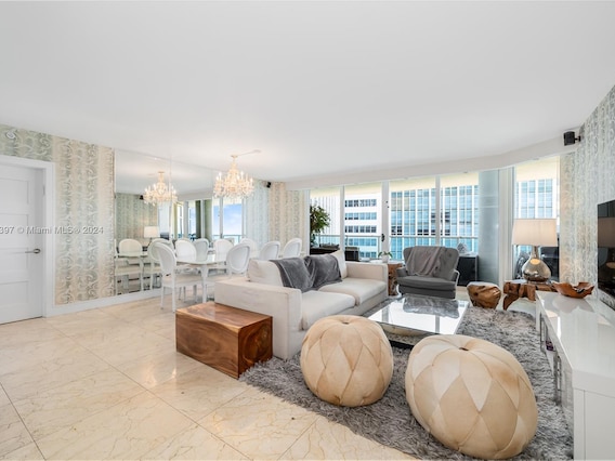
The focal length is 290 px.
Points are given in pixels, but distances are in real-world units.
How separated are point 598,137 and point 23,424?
5.14 metres

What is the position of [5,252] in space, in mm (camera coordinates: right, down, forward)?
(-3660, 269, 3602)

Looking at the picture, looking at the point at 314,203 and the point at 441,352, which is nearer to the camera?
the point at 441,352

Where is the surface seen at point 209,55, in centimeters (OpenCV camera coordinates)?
(-70, -126, 212)

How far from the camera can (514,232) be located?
3.56 meters

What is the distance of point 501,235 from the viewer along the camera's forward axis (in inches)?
188

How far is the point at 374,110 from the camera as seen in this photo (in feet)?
10.0

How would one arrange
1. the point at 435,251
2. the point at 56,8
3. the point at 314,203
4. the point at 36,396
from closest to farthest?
1. the point at 56,8
2. the point at 36,396
3. the point at 435,251
4. the point at 314,203

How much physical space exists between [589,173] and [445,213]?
98.1 inches

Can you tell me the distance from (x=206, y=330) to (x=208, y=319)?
0.09m

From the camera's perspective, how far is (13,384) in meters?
2.17

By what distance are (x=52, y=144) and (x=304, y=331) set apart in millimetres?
4081

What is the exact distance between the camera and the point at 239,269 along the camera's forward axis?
4.62 metres

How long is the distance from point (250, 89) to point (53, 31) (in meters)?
1.32

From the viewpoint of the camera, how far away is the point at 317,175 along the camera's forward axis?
263 inches

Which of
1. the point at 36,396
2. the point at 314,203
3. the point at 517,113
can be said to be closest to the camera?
the point at 36,396

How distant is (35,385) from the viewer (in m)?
2.16

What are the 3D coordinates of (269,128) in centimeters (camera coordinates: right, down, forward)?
(-46, -124, 355)

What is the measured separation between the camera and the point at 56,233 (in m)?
3.87

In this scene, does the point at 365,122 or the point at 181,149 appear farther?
the point at 181,149

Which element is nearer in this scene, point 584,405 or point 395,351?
point 584,405

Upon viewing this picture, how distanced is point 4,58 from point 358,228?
5.75 m

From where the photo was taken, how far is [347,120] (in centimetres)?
333
